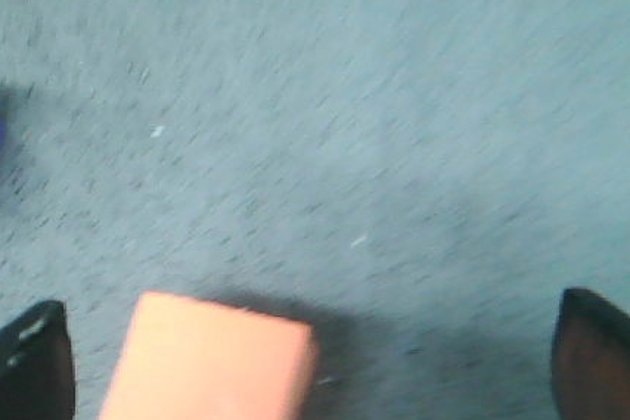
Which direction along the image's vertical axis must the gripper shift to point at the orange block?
down

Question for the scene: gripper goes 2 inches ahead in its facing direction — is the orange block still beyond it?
yes

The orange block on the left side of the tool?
yes

